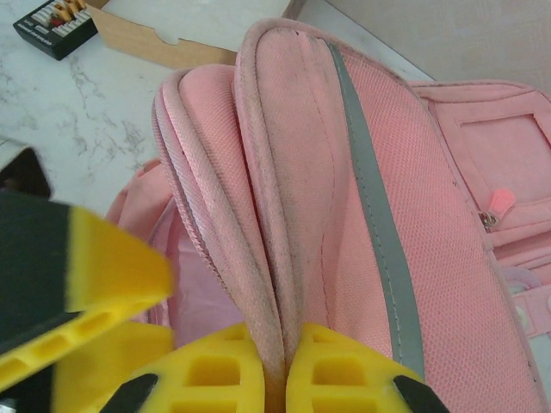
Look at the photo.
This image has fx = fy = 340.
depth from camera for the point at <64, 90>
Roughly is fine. Roughly 0.40 m from the viewpoint.
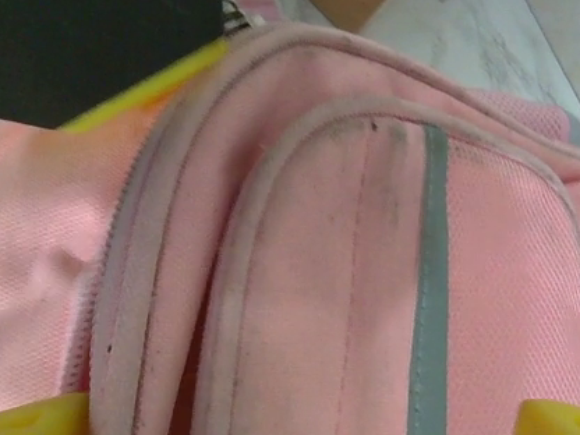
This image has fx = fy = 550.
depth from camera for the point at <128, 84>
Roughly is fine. Roughly 0.10 m from the viewpoint.
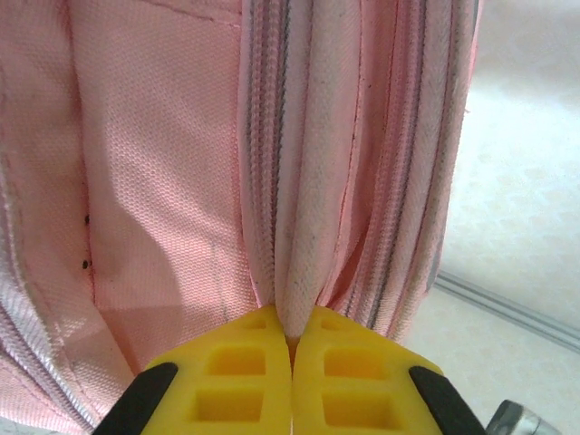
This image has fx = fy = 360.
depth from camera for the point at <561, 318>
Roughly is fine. Roughly 0.71 m from the viewpoint.
